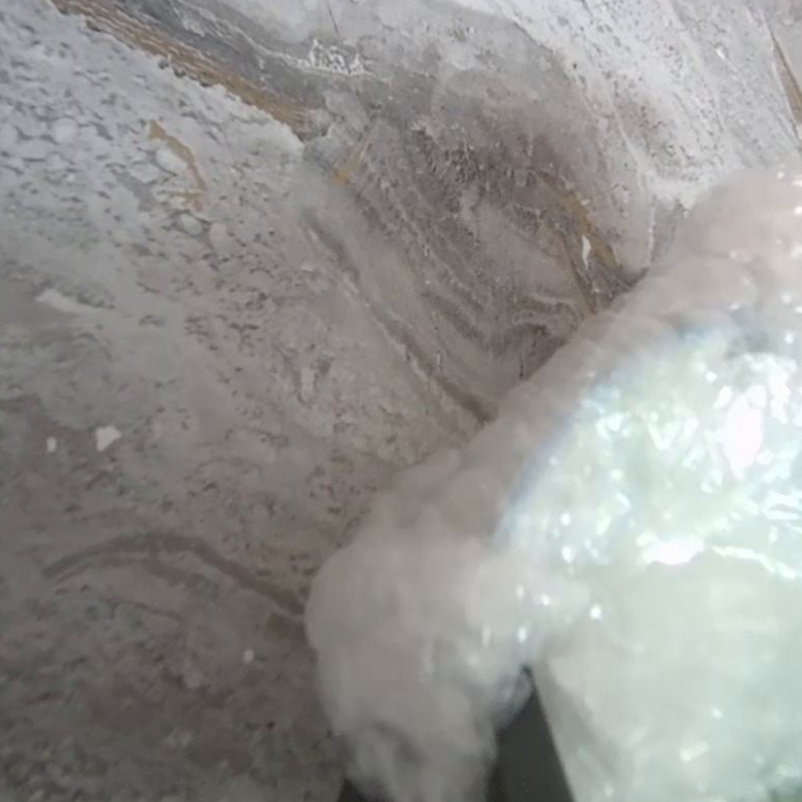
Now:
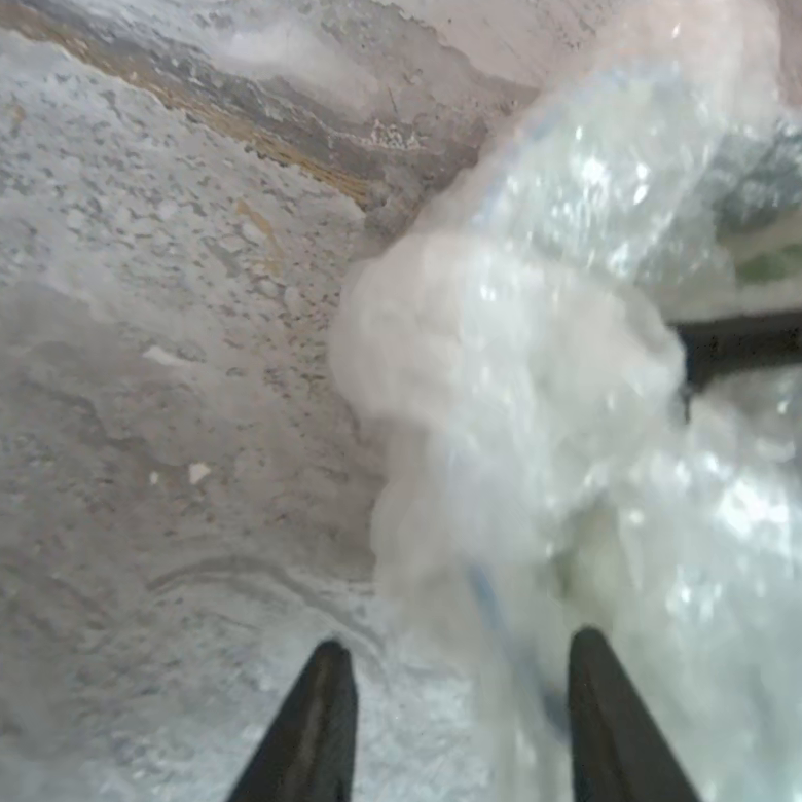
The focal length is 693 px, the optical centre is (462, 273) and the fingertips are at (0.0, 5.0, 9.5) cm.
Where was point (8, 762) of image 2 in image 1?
out of view
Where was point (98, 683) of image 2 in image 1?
out of view
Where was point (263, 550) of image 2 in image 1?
[188, 526]
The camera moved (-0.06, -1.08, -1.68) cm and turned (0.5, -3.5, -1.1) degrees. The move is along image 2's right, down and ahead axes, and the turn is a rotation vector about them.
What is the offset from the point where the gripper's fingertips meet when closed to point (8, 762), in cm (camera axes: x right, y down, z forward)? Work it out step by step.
Same point in image 1: out of view, so can't triangulate
Depth ≈ 11.0 cm
Right of the camera ≈ -7.2 cm
Down from the camera ≈ 7.3 cm
From the fingertips = (right, down, depth) - fingertips = (-7.2, 7.3, 11.0) - (0.0, 5.0, 9.5) = (-7.2, 2.3, 1.5) cm
Would closing now pinch that exact spot? no
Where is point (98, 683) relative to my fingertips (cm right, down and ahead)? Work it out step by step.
Same point in image 1: out of view, so can't triangulate
Depth ≈ 11.8 cm
Right of the camera ≈ -6.2 cm
Down from the camera ≈ 6.5 cm
From the fingertips = (right, down, depth) - fingertips = (-6.2, 6.5, 11.8) - (0.0, 5.0, 9.5) = (-6.2, 1.5, 2.3) cm
Would closing now pinch that exact spot? no
